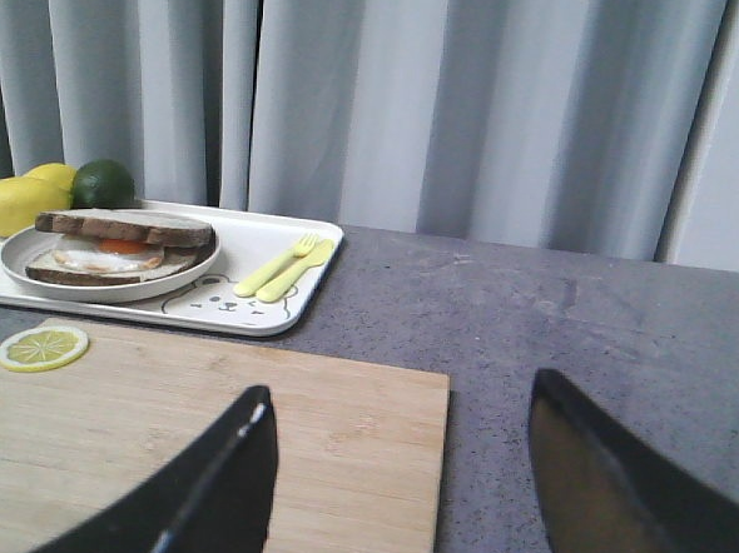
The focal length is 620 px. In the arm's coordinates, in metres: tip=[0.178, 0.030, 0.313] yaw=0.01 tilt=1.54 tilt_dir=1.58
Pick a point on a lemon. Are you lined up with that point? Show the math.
Lemon: at (41, 349)
Going straight down, the gripper lands: below the image
Error right in the image ≈ -0.258 m
Error up in the image ≈ 0.298 m
Image right, in the arm's axes = (cos(yaw), sin(yaw)) = (cos(0.01), sin(0.01)) = (1.000, 0.010)
Image up, in the arm's axes = (-sin(yaw), cos(yaw)) = (-0.010, 1.000)
Move = error right × image right + error up × image up = -0.258 × (1.000, 0.010) + 0.298 × (-0.010, 1.000) = (-0.261, 0.295) m
Goal = tip + move = (0.178, 0.030) + (-0.261, 0.295) = (-0.083, 0.325) m
Distance to move = √((-0.261)² + 0.295²) = 0.394 m
Lined up (within 0.02 m)? 0.394 ≥ 0.02, so no
